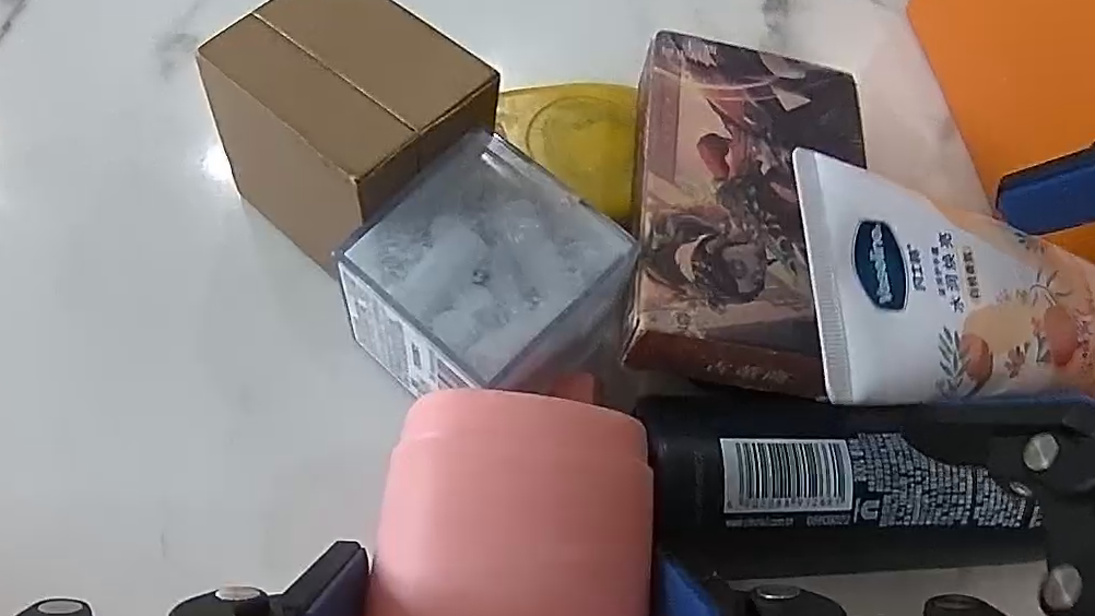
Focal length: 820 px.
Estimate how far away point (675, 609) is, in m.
0.12
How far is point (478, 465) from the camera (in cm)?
12.8
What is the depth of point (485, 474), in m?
0.13
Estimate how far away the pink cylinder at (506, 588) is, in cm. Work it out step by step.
Physical size ≈ 4.5 cm
Endpoints: (370, 580), (649, 598)
Apparent size = √((649 − 370)² + (598 − 580)²) = 280 px
Distance = focal length × physical size ÷ apparent size = 820 × 4.5 ÷ 280 = 13.2 cm
